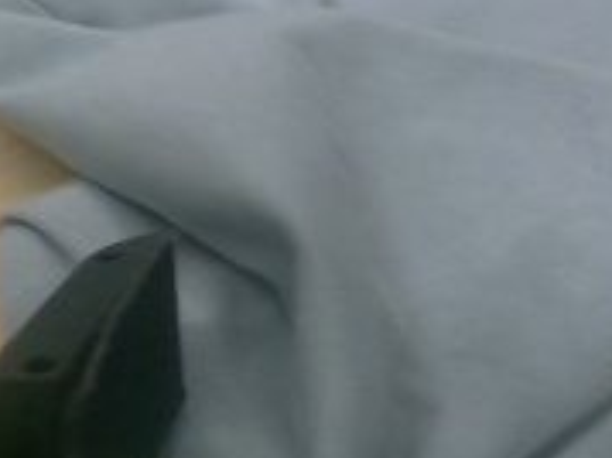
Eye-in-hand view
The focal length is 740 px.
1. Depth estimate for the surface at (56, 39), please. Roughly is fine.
about 0.15 metres
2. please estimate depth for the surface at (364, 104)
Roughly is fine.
about 0.14 metres
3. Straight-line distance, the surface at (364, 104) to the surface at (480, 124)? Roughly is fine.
about 0.02 metres
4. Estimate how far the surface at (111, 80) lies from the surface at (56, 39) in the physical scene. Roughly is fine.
about 0.03 metres
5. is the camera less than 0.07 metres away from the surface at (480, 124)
no
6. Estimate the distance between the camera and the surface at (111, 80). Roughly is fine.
about 0.13 metres
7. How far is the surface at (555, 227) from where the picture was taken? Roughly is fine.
about 0.13 metres
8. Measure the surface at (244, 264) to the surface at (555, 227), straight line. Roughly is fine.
about 0.06 metres
